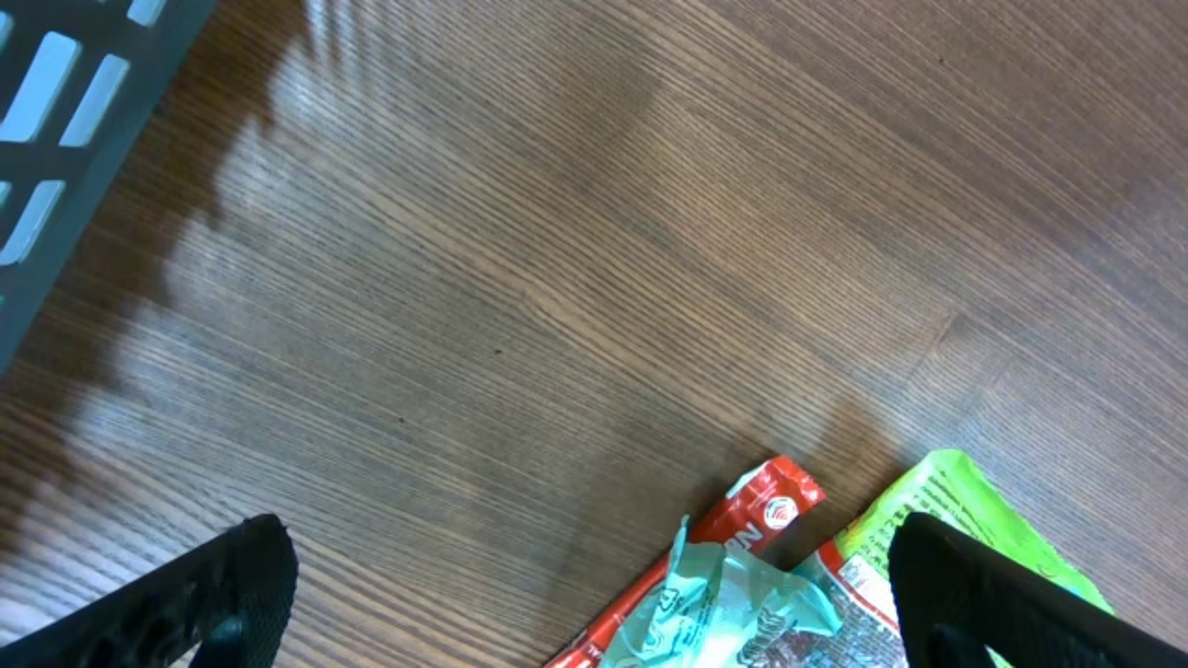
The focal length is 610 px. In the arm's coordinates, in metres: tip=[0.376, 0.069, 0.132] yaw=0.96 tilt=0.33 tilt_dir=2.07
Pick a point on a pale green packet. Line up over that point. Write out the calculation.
Pale green packet: pixel (728, 602)
Where the gripper would land: (538, 360)
Gap right in the image ≈ 0.065 m
Gap up in the image ≈ -0.081 m
Image right, in the arm's axes = (cos(yaw), sin(yaw)) = (cos(0.96), sin(0.96)) = (0.574, 0.819)
Image up, in the arm's axes = (-sin(yaw), cos(yaw)) = (-0.819, 0.574)
Move = gap right × image right + gap up × image up = 0.065 × (0.574, 0.819) + (-0.081) × (-0.819, 0.574) = (0.104, 0.007) m
Goal = tip + move = (0.376, 0.069) + (0.104, 0.007) = (0.480, 0.076) m
Distance to move = √(0.104² + 0.007²) = 0.104 m
Lined up already (within 0.02 m)? 0.104 ≥ 0.02, so no
